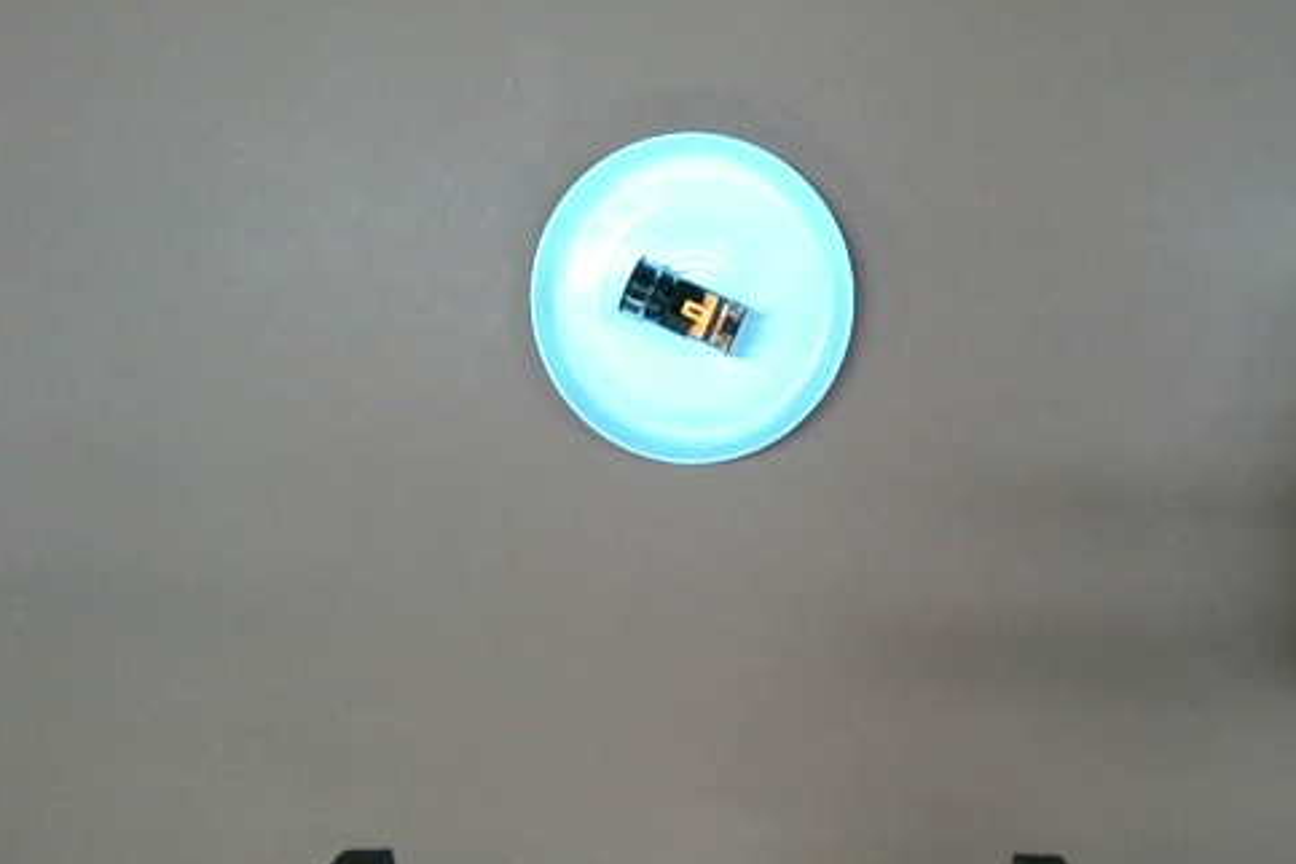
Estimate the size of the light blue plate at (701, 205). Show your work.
Physical size: about 18.5 cm
Opposite edges: (692, 135), (692, 462)
Size in the image = 462 - 135 = 327 px
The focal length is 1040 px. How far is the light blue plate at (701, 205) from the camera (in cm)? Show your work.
Distance = focal length * physical size / size in the image = 1040 * 18.5 / 327 = 58.8 cm
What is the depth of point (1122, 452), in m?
0.61
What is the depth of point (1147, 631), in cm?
62.6
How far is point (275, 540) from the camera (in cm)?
64.8
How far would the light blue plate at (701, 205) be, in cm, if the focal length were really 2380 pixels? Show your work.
Distance = focal length * physical size / size in the image = 2380 * 18.5 / 327 = 134.6 cm
